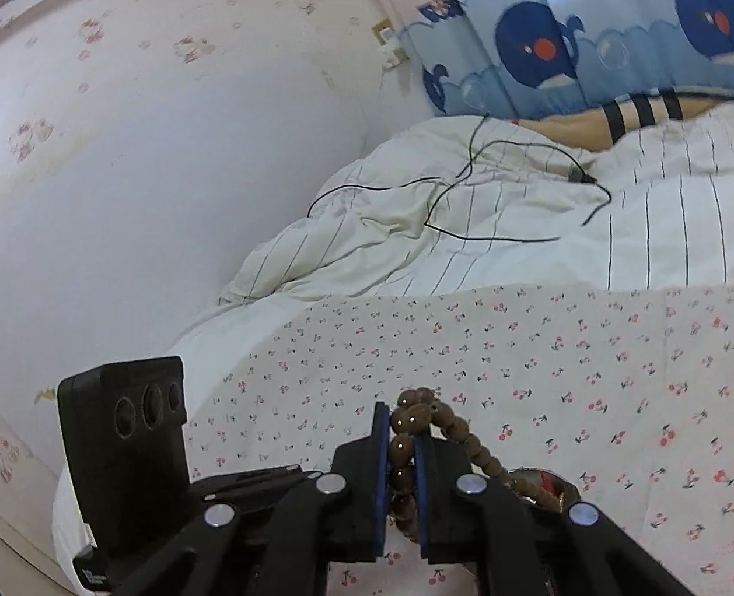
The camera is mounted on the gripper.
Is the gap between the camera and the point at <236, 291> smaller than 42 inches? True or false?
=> true
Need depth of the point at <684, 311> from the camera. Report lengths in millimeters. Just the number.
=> 263
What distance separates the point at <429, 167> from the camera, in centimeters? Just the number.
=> 77.0
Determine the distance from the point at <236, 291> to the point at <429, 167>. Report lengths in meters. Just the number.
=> 0.517
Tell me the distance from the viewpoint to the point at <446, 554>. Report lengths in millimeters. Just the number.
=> 60
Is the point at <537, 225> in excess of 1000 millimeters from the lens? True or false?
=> false
